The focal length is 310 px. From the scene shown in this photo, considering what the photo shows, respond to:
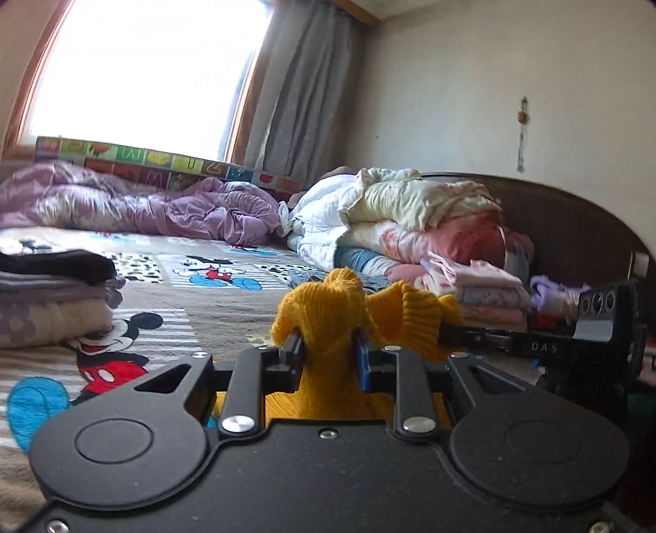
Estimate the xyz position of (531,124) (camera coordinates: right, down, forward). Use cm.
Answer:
(101.0, -70.0, 116.4)

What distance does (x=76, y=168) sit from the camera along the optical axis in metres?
1.10

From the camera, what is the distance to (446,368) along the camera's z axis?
94 millimetres

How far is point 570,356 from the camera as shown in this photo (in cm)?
16.5

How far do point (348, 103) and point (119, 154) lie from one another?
65.58 inches

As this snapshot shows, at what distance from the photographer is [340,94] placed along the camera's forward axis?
2013mm

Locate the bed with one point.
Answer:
(181, 328)

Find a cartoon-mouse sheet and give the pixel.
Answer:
[213,275]

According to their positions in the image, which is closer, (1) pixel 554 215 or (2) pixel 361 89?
(1) pixel 554 215

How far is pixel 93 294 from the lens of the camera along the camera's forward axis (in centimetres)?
33.1

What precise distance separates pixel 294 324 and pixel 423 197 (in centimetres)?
88.2

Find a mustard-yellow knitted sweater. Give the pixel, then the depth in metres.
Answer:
[324,312], 0.156 metres

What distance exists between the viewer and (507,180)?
122.1 cm

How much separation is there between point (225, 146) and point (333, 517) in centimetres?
207.2

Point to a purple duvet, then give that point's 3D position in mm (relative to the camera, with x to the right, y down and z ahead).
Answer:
(164, 209), at (-784, -257, 1279)

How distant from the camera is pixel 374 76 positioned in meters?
2.00

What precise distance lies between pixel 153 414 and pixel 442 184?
1.10 meters

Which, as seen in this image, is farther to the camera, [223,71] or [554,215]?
[223,71]

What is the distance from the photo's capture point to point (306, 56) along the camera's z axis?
5.905ft

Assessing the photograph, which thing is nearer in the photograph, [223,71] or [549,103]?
[549,103]

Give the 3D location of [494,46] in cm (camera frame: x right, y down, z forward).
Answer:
(97.0, -128.6, 125.4)
